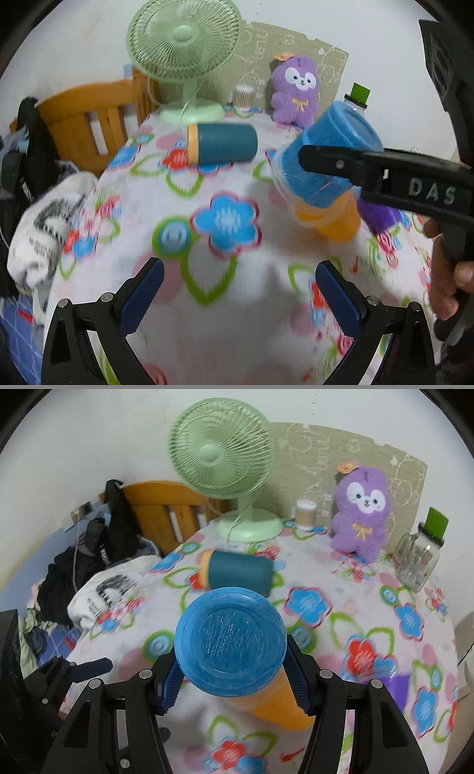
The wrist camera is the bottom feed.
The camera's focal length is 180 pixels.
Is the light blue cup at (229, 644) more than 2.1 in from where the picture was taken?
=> yes
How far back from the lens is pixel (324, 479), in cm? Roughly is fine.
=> about 35 cm
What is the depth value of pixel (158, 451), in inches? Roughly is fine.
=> about 20 in
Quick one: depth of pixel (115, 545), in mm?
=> about 702 mm
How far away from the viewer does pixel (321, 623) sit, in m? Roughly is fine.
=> about 0.25 m
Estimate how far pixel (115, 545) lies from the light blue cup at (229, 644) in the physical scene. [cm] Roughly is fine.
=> about 87 cm
